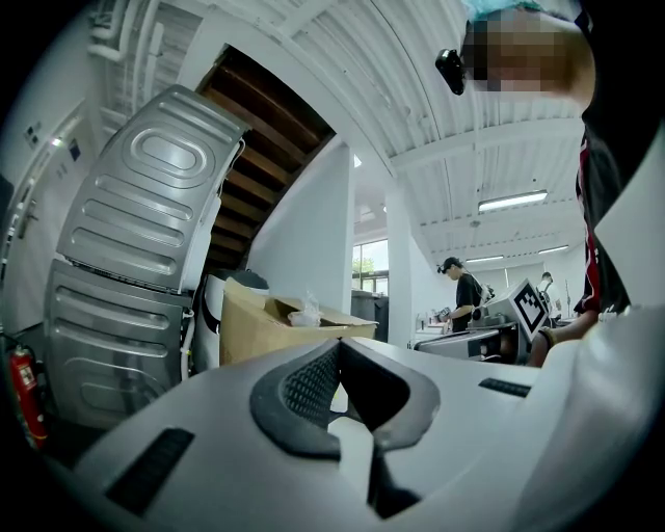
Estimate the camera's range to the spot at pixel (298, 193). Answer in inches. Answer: Its depth is about 67.1 inches.
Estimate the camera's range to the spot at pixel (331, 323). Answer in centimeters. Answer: Maybe 61.5 centimeters.
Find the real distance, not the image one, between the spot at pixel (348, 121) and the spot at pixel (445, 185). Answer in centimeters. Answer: 175.7 centimeters or so.
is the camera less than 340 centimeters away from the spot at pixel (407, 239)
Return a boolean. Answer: true
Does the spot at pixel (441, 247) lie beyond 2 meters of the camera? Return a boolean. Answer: true
